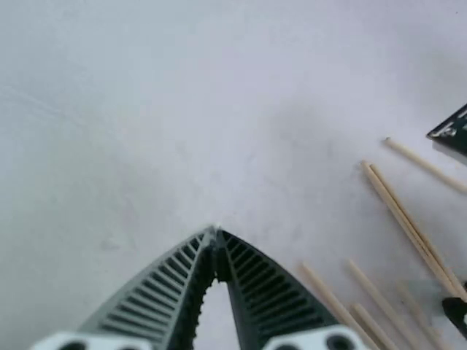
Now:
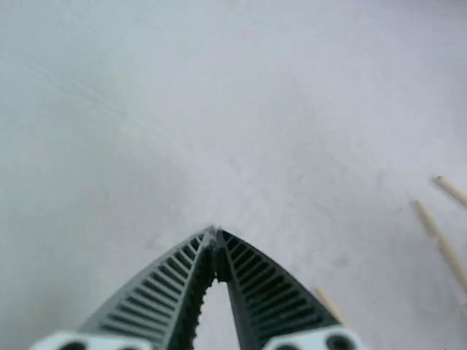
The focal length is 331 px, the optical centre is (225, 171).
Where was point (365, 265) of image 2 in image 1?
[321, 238]
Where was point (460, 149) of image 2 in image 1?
[407, 108]
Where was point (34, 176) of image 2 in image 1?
out of view
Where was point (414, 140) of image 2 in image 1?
[360, 105]
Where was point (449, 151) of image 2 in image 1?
[397, 112]
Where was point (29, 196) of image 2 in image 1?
out of view
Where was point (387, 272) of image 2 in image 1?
[343, 242]
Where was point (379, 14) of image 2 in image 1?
out of view
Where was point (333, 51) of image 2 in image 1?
[270, 24]
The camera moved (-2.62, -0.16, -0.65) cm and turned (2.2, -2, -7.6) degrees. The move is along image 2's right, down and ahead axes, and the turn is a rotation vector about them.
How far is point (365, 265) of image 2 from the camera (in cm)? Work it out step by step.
Match in image 1: (321, 238)
Lens distortion: small
Without the rotation = (321, 238) rotated by (-2.2, 2, 7.6) degrees = (324, 265)
Parallax in x = 324 - 365 = -41 px
Pixels from centre = 324 - 225 = 99 px
Depth = (focal length × move right - pixels from centre × move ahead) / parallax = (331 × (-2.62) - 99 × (-0.65)) / (-41) = (-867.22 - (-64.35)) / (-41) = -802.87 / (-41) = 19.6 cm
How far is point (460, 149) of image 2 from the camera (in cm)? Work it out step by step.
Match in image 1: (407, 108)
Lens distortion: small
Without the rotation = (407, 108) rotated by (-2.2, 2, 7.6) degrees = (427, 146)
Parallax in x = 427 - 460 = -33 px
Pixels from centre = 427 - 225 = 202 px
Depth = (focal length × move right - pixels from centre × move ahead) / parallax = (331 × (-2.62) - 202 × (-0.65)) / (-33) = (-867.22 - (-131.3)) / (-33) = -735.92 / (-33) = 22.3 cm
